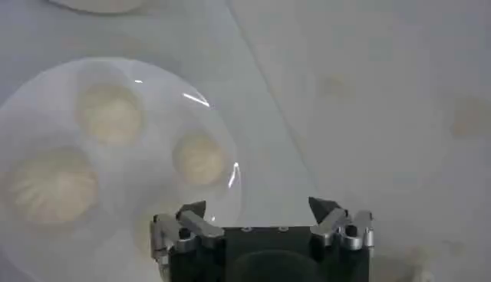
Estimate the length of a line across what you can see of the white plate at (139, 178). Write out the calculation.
Actual span ~ 25.9 cm
Edge pixels: (120, 58), (120, 251)
Span in the image = 251 - 58 = 193 px
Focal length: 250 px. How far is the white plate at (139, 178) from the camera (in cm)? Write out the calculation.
Distance = focal length * actual span / span in the image = 250 * 25.9 / 193 = 33.5 cm
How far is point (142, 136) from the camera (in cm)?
36.2
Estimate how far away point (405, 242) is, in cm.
51.0
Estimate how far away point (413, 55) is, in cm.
42.4
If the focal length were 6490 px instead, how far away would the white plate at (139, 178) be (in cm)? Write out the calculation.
Distance = focal length * actual span / span in the image = 6490 * 25.9 / 193 = 870.9 cm
